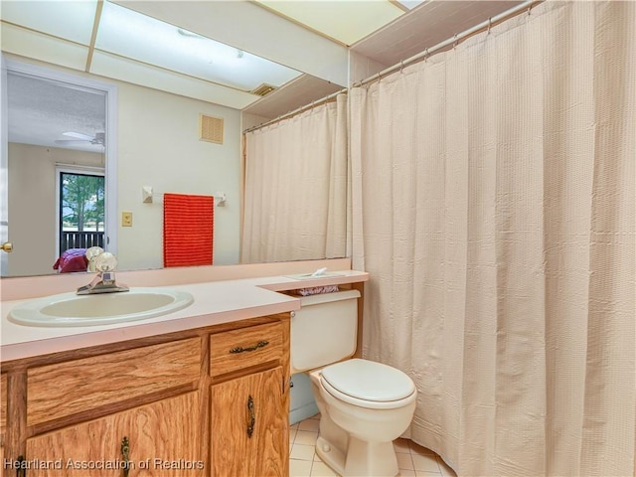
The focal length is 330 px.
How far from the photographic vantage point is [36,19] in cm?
119

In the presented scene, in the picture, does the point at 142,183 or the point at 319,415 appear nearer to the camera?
the point at 142,183

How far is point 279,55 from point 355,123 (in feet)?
1.82

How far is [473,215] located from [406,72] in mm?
834

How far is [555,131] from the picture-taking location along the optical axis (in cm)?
122

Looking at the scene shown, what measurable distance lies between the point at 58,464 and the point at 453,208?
5.19 feet

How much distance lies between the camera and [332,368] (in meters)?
1.58

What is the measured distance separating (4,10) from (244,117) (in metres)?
0.92

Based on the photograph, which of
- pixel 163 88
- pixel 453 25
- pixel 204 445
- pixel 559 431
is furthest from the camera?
pixel 453 25

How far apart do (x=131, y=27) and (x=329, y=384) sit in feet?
5.74

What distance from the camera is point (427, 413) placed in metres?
1.64

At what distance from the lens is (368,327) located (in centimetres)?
192

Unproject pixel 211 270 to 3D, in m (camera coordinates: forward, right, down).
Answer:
(1.55, -0.50, 0.15)

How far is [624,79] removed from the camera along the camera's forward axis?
1068 millimetres

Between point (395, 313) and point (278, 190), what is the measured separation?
94 centimetres

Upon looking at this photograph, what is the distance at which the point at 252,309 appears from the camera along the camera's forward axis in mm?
1043

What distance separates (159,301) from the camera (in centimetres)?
118

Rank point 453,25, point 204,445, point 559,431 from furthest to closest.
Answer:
point 453,25 > point 559,431 > point 204,445

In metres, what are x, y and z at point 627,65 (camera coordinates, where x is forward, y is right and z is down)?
(1.06, 1.00, -0.56)

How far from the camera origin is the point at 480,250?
1.42m

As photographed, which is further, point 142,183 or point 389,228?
point 389,228

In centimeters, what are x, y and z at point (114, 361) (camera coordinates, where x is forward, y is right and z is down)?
(84, -52, 31)
